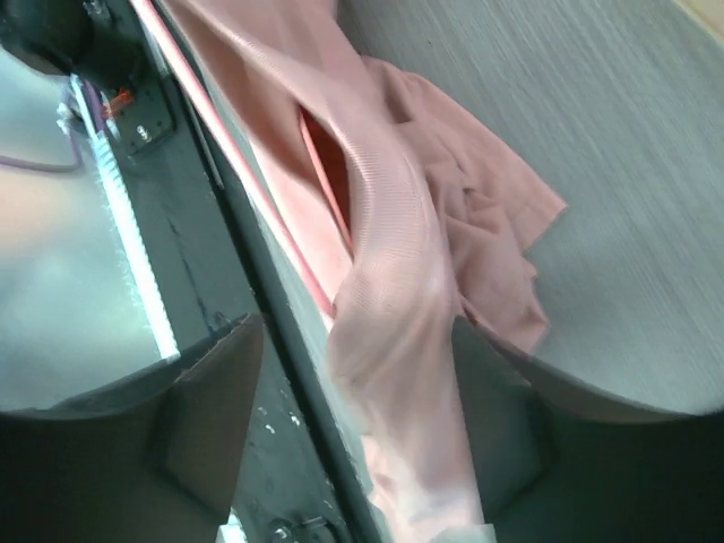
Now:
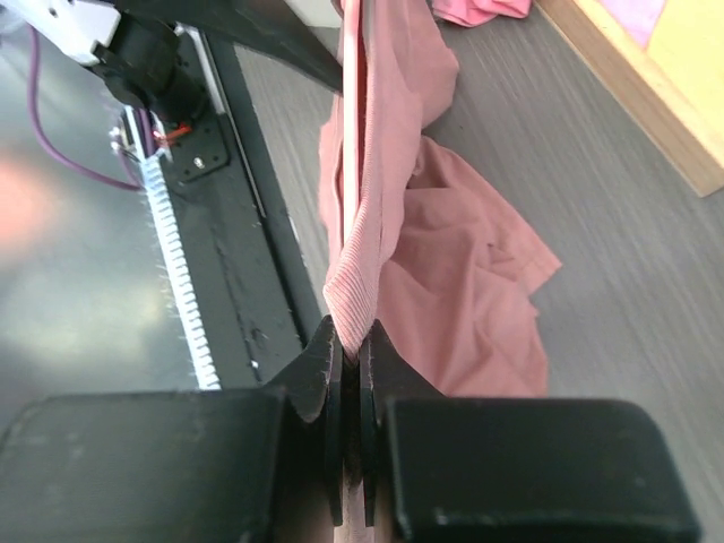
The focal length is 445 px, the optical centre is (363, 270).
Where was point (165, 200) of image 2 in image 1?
[117, 178]
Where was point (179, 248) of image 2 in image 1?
[136, 229]
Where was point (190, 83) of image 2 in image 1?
[120, 39]
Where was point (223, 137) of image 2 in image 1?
[166, 99]
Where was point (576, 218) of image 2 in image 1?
[585, 142]
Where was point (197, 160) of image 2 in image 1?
[140, 128]
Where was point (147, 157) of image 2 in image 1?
[97, 133]
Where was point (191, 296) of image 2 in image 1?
[152, 282]
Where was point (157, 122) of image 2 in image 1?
[101, 93]
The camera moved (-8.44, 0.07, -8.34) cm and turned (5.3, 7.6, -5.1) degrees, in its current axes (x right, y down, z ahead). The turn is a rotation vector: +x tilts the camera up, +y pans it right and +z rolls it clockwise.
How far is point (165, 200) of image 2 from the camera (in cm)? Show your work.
Match in image 1: (117, 178)
Lens distortion: small
With the camera's turn undone = (117, 178) rotated by (-5.3, -7.6, 5.1) degrees = (47, 189)
Parallax in x = 47 - 165 = -118 px
Pixels from centre = 47 - 363 = -316 px
Depth = (focal length * move right - pixels from centre * move ahead) / parallax = (445 * (-8.44) - (-316) * (-8.34)) / (-118) = (-3755.8 - 2635.44) / (-118) = -6391.24 / (-118) = 54.2 cm
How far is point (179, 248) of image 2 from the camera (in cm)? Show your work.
Match in image 1: (136, 229)
Lens distortion: small
With the camera's turn undone = (136, 229) rotated by (-5.3, -7.6, 5.1) degrees = (61, 244)
Parallax in x = 61 - 179 = -118 px
Pixels from centre = 61 - 363 = -302 px
Depth = (focal length * move right - pixels from centre * move ahead) / parallax = (445 * (-8.44) - (-302) * (-8.34)) / (-118) = (-3755.8 - 2518.68) / (-118) = -6274.48 / (-118) = 53.2 cm
